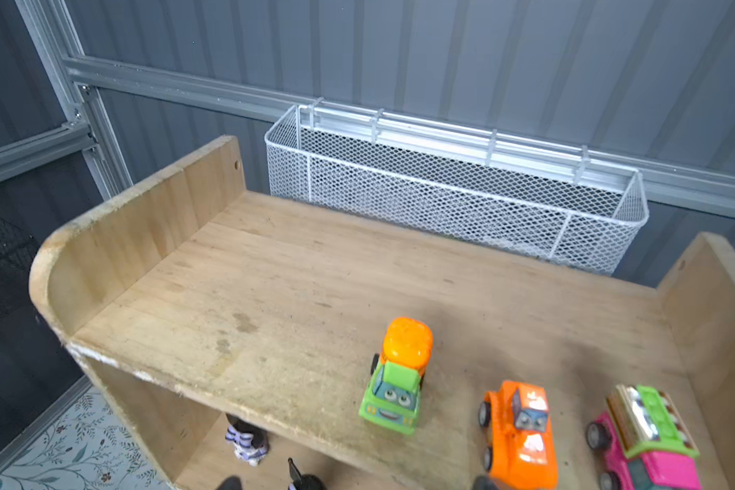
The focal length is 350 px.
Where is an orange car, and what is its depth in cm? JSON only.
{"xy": [521, 436], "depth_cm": 16.2}
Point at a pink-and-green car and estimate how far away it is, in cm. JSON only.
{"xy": [646, 457], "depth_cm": 15.4}
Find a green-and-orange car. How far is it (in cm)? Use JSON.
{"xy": [395, 376], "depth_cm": 17.5}
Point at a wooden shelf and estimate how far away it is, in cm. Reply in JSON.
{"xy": [308, 292], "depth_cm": 26.0}
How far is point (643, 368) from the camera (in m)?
0.222
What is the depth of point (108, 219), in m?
0.229
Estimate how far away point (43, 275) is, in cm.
20.4
